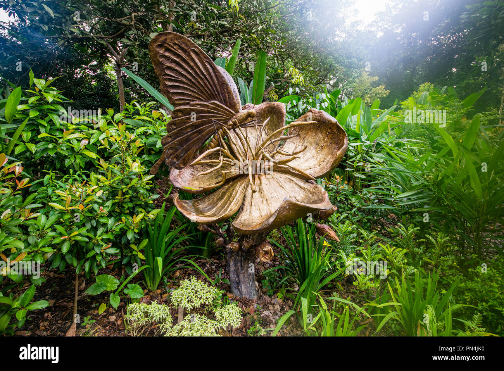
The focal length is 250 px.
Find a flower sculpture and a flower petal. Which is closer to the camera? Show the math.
Flower sculpture: at (239, 155), depth ≈ 142.2 cm
Flower petal: at (278, 203), depth ≈ 122.6 cm
Depths: 122.6 < 142.2
Closer: flower petal
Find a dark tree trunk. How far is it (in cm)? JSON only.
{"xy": [243, 264], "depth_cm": 145.5}
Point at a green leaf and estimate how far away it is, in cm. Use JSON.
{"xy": [259, 78], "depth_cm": 210.2}
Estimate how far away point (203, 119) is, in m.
1.359
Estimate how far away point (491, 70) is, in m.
1.854
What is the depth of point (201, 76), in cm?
129.4
